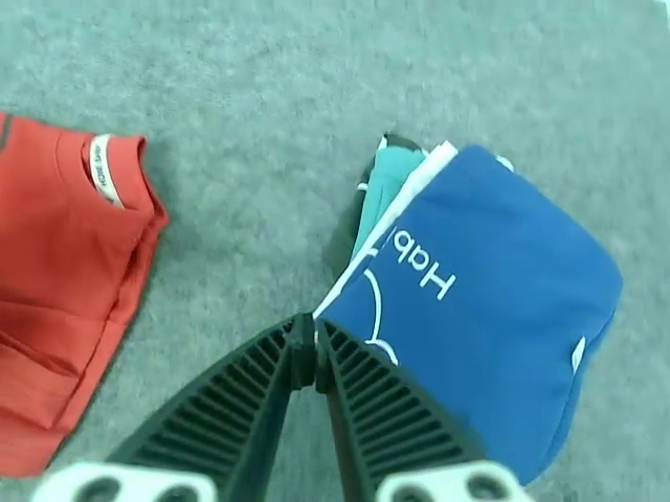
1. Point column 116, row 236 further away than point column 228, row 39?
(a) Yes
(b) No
b
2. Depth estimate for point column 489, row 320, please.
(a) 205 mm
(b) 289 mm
b
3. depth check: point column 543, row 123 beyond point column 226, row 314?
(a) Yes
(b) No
a
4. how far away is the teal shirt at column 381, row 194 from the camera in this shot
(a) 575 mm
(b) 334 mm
b
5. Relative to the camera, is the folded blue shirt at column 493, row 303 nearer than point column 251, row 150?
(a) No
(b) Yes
b
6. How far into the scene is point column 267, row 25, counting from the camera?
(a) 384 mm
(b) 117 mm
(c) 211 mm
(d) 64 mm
a
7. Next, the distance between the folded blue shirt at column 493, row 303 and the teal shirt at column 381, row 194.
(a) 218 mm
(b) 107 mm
b
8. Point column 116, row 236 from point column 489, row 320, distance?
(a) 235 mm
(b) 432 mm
a
